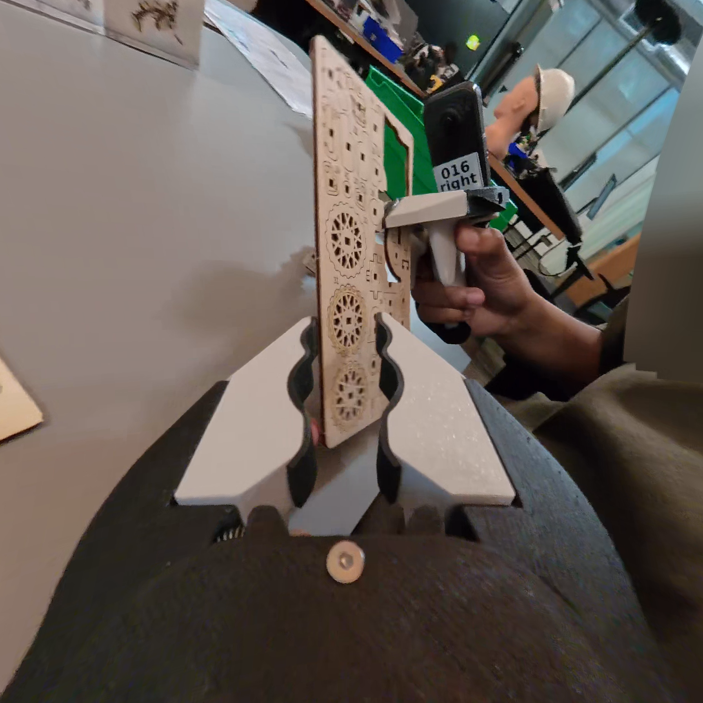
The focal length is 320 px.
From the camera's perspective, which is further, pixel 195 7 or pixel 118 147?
pixel 195 7

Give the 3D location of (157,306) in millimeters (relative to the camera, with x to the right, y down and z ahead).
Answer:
(-104, -25, 169)

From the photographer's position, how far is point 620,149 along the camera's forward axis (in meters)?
4.53

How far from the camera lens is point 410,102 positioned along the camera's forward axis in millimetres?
569

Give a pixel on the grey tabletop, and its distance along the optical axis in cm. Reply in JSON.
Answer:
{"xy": [137, 174], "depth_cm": 21.1}

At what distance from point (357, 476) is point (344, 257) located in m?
0.12

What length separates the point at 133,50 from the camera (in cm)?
29.0

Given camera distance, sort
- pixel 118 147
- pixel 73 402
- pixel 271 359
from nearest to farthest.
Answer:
pixel 271 359 → pixel 73 402 → pixel 118 147

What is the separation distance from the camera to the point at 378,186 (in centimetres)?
16.1

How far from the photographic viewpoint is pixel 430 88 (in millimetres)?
2914

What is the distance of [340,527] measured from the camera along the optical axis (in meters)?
0.16

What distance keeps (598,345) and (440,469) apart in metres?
0.36

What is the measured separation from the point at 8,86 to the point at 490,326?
37.4cm

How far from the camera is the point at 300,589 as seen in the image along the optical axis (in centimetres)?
4.8

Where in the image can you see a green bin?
[390, 140]

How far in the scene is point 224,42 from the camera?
441 millimetres

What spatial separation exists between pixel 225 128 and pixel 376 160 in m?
0.25

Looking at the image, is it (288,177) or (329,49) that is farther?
(288,177)

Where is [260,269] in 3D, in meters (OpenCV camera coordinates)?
(-0.067, -0.061, 0.233)
